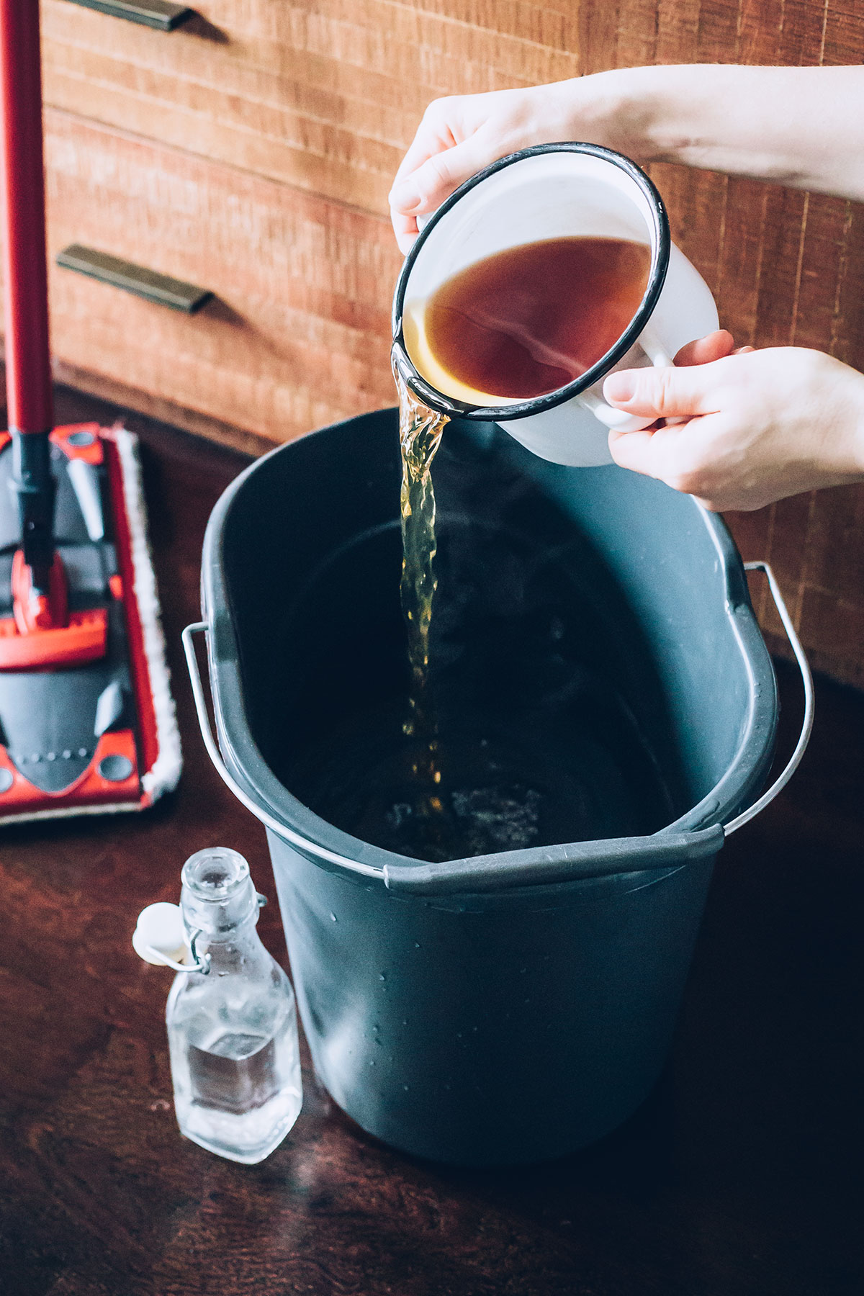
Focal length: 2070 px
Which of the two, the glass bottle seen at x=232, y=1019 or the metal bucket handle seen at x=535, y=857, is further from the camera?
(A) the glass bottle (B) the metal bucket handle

(A)

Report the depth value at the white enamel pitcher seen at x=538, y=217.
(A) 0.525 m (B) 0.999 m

(B)

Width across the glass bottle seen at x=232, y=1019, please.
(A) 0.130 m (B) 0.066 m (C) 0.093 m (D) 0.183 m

(B)

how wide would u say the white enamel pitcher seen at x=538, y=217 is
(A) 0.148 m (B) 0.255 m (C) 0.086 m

(A)

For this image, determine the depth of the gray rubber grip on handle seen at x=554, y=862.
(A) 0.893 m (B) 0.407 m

(A)

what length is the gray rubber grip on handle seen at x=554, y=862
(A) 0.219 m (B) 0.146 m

(B)

